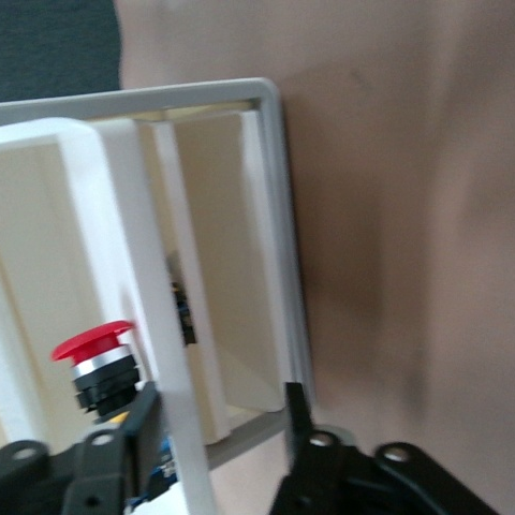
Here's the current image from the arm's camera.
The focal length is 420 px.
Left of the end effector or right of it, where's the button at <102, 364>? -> Left, as far as I can tell.
